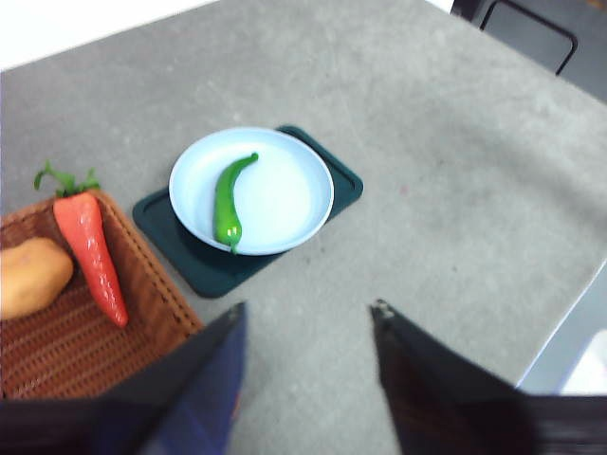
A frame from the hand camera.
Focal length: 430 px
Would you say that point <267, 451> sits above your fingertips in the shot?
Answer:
no
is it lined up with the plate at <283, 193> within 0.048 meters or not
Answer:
no
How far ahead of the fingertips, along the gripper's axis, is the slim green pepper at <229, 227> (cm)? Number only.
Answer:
34.3
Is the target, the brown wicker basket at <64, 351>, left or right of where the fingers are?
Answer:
left
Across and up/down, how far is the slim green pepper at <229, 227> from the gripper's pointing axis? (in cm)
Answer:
left by 9.3 and down by 9.9
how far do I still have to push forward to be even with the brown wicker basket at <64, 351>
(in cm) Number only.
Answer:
22.8
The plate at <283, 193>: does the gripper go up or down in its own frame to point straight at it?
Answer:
down
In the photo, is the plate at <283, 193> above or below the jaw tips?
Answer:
above
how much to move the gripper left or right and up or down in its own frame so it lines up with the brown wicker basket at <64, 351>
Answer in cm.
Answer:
left by 23.3 and down by 18.1
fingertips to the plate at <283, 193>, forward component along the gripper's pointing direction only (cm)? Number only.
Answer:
42.9
